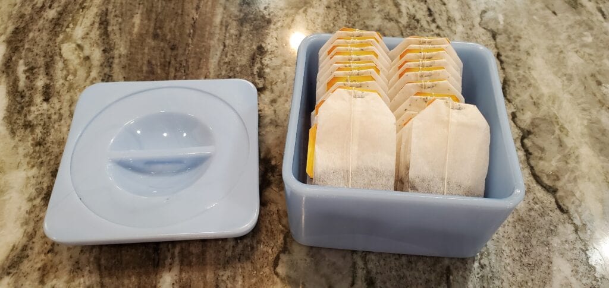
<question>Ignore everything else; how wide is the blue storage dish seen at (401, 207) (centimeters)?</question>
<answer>I'd put it at 13 cm.</answer>
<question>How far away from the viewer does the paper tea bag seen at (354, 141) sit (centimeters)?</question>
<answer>It's 35 cm away.</answer>
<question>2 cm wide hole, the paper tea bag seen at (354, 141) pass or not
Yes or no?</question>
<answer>No.</answer>
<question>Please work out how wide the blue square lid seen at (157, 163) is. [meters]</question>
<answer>Probably around 0.11 m.</answer>
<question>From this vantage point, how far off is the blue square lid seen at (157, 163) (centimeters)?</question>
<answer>It's about 43 cm away.</answer>
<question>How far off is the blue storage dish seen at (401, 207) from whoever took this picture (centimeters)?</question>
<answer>Estimated at 33 cm.</answer>
